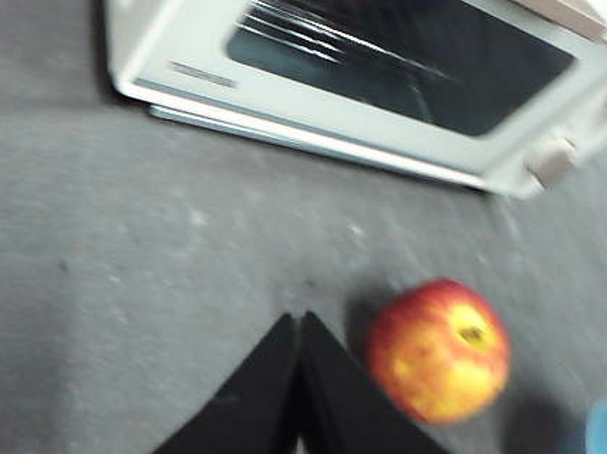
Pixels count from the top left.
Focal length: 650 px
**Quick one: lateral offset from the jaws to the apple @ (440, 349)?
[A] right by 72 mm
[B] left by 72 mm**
[A]

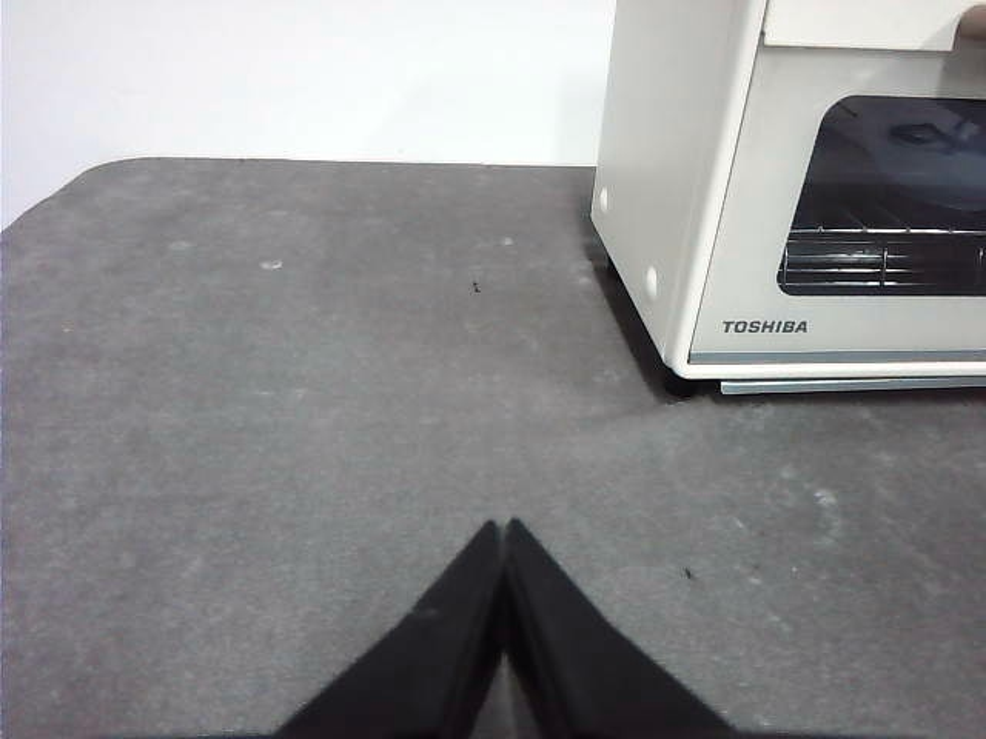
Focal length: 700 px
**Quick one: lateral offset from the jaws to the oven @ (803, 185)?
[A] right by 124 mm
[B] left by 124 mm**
[A]

